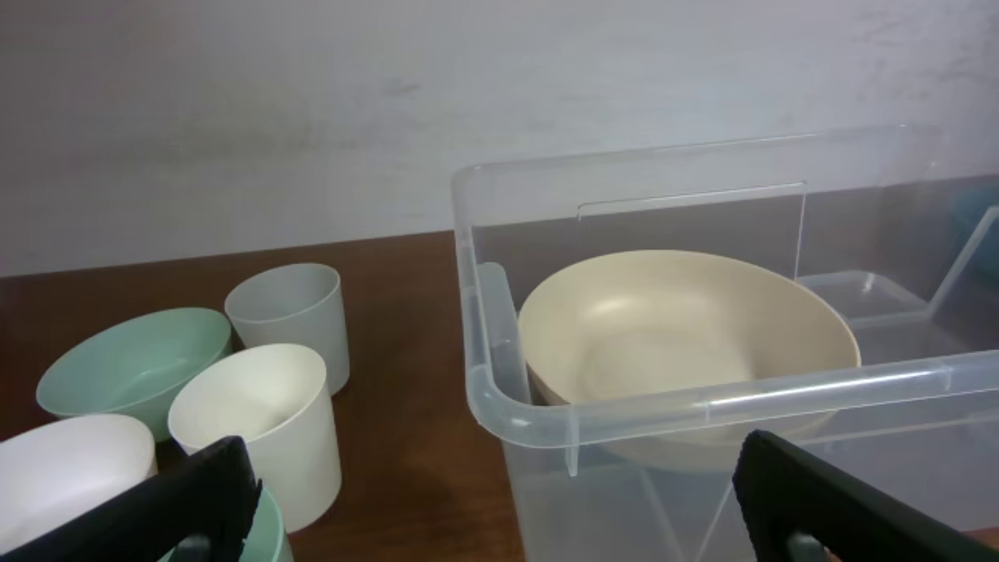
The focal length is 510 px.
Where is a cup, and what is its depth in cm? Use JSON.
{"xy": [269, 322], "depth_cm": 31.8}
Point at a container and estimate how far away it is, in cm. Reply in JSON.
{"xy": [817, 205], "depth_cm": 42.3}
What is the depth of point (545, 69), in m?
0.544
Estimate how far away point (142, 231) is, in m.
0.585
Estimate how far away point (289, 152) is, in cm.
55.8
